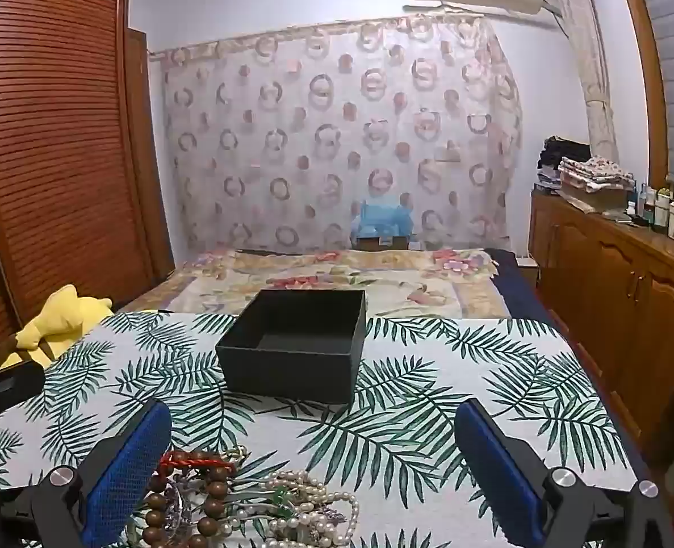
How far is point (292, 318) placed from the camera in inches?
16.43

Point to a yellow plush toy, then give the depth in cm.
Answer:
(58, 322), 60.8 cm

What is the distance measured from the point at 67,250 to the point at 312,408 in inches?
43.13

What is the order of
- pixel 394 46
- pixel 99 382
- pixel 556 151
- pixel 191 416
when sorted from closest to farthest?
pixel 191 416
pixel 99 382
pixel 556 151
pixel 394 46

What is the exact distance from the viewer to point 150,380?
1.135 ft

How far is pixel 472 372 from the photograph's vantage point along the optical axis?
1.097ft

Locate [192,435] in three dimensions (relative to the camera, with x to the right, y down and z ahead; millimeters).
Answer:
(-129, 144, 272)

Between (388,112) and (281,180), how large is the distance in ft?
2.622

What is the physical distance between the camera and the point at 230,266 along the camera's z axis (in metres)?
1.503

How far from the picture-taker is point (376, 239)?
2.042m

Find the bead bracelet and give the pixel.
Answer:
(179, 513)

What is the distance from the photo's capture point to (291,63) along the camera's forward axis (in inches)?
74.60

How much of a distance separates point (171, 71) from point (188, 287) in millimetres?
1735

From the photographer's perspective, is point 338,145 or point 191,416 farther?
point 338,145

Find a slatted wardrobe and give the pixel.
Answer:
(3, 150)

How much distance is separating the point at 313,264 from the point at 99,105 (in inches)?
44.51

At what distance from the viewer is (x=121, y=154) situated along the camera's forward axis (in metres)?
1.188

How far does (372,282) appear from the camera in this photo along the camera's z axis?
128.8 cm

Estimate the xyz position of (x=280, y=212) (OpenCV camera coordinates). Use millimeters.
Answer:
(-361, -402, 2240)

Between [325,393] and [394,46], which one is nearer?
[325,393]
